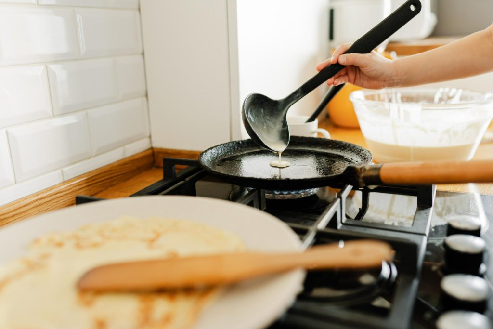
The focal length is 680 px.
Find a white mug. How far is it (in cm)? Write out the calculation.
Location: (304, 126)
Edges: (287, 122), (330, 135)
Apparent span = √((330 - 287)² + (135 - 122)²) = 45 px
Real span ≈ 7.9 cm
Distance from the camera = focal length × real span / apparent span = 680 × 7.9 / 45 = 119.4 cm
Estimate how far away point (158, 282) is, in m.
0.67
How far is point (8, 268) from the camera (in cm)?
71.6
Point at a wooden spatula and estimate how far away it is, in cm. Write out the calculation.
Location: (230, 267)
Edges: (77, 284), (390, 252)
Apparent span = √((390 - 77)² + (284 - 252)²) = 315 px
Real span ≈ 31.0 cm
Distance from the camera = focal length × real span / apparent span = 680 × 31.0 / 315 = 66.9 cm
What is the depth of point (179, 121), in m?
1.23
